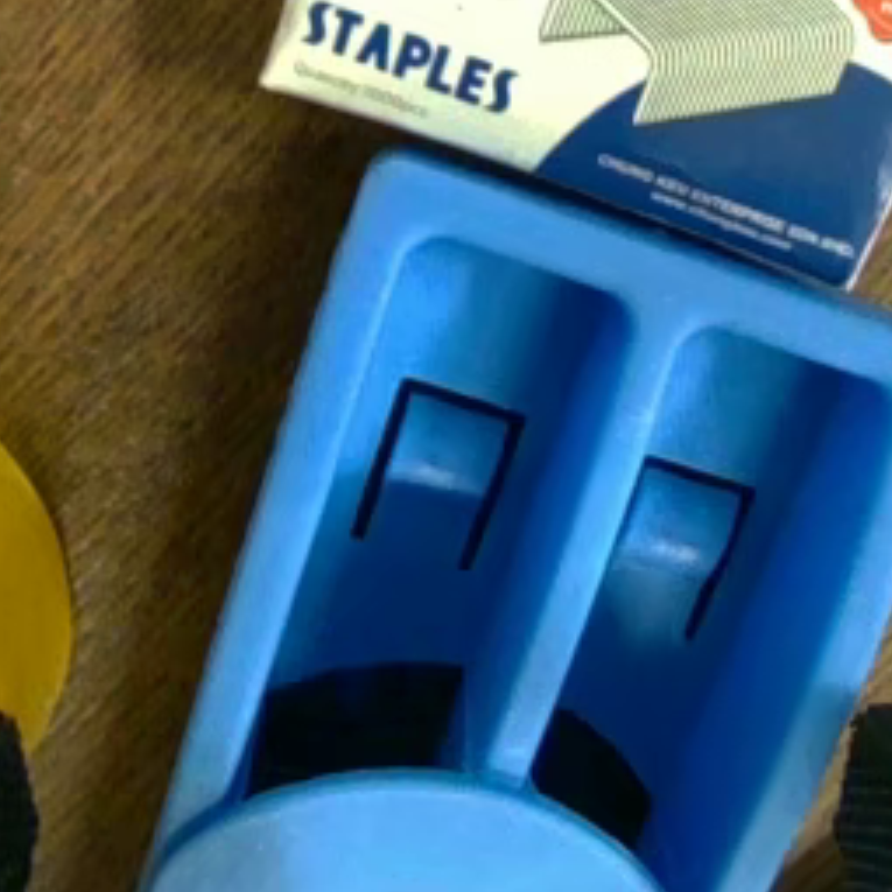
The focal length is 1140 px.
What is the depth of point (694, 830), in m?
0.101
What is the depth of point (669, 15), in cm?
8.7
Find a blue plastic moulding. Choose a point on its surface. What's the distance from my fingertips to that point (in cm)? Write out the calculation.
Where the fingertips would meet: pixel (436, 765), depth ≈ 9.5 cm
Blue plastic moulding: pixel (613, 435), depth ≈ 9.0 cm
Forward = object depth - fingertip depth = 9.0 - 9.5 = -0.5 cm
Right of the fingertips ≈ 1.4 cm
Down from the fingertips ≈ -2.8 cm
Distance = sqrt(forward^2 + right^2 + down^2) = sqrt((-0.5)^2 + 1.4^2 + (-2.8)^2) = 3.2 cm
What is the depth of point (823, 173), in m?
0.090
